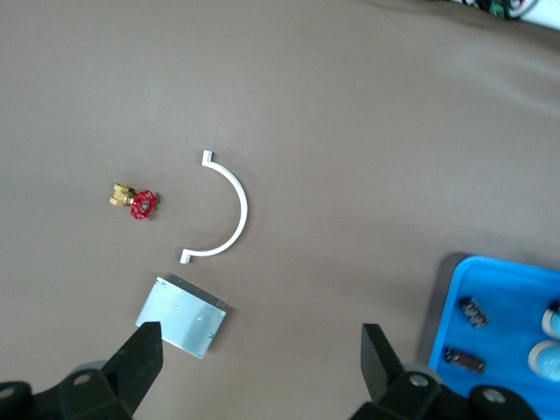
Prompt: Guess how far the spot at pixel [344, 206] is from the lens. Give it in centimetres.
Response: Roughly 58.6 centimetres.

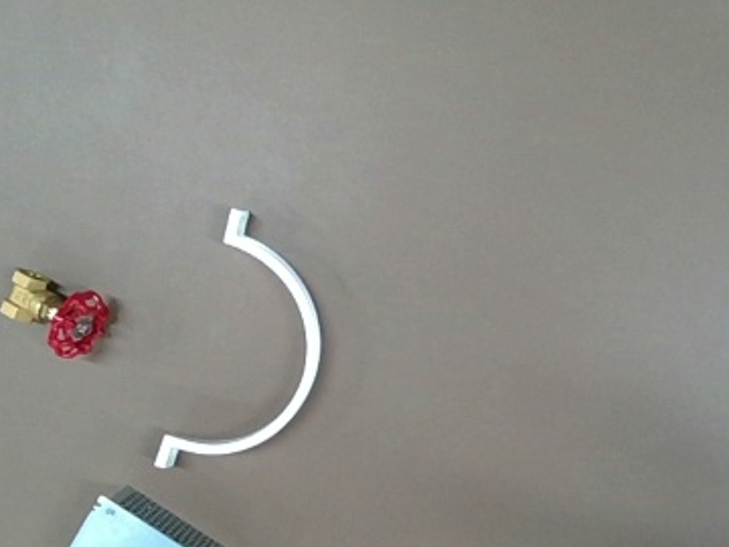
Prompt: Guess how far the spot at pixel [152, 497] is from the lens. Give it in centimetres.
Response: Roughly 59.4 centimetres.

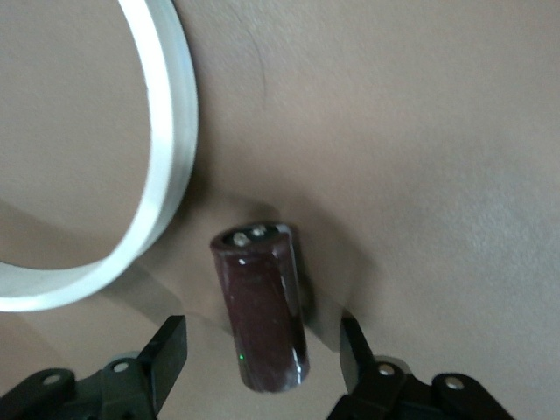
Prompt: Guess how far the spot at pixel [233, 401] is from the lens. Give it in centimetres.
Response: Roughly 16.9 centimetres.

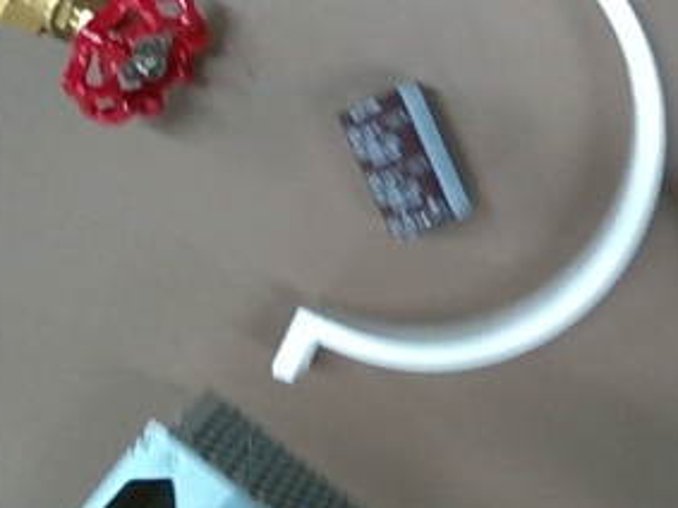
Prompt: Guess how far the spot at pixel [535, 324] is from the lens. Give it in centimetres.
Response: Roughly 31.2 centimetres.

